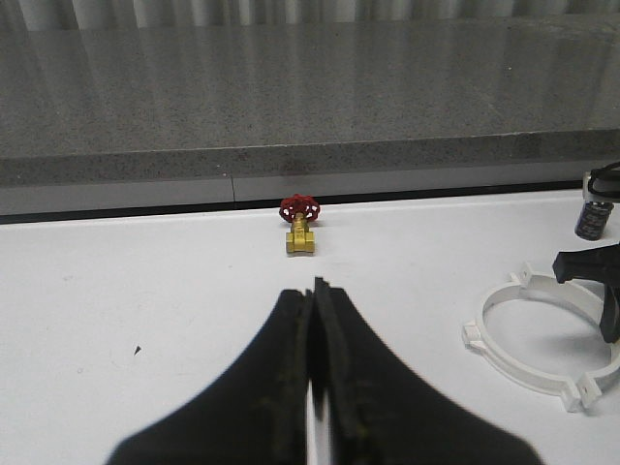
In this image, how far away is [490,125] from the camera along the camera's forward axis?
617mm

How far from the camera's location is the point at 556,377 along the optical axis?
15.70 inches

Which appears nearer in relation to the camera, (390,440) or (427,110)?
(390,440)

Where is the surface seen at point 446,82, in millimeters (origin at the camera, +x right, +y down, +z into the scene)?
(213, -201, 750)

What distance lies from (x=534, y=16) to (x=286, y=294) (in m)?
1.190

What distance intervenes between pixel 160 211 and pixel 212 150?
4.95 inches

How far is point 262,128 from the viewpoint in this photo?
0.632 m

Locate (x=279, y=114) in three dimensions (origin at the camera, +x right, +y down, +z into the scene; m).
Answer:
(-0.044, -0.135, 0.666)

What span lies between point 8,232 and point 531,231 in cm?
66.0

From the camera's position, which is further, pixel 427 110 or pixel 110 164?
pixel 427 110

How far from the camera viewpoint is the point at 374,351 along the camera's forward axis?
8.9 cm

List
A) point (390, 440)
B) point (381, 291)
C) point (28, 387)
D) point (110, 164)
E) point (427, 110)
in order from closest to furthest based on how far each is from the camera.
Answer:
point (390, 440) < point (28, 387) < point (381, 291) < point (110, 164) < point (427, 110)

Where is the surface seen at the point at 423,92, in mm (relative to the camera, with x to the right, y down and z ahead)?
(170, -178, 718)

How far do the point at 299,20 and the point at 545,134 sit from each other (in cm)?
65.1

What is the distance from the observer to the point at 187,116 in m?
0.667

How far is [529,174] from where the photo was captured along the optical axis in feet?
2.132

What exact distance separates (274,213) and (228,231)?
2.68 inches

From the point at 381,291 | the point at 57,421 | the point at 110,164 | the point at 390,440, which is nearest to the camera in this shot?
the point at 390,440

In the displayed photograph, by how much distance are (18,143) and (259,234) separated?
0.325 metres

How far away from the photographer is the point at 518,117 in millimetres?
634

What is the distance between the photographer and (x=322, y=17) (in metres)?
1.068

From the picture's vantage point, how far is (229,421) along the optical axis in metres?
0.065

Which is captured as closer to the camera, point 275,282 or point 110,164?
point 275,282
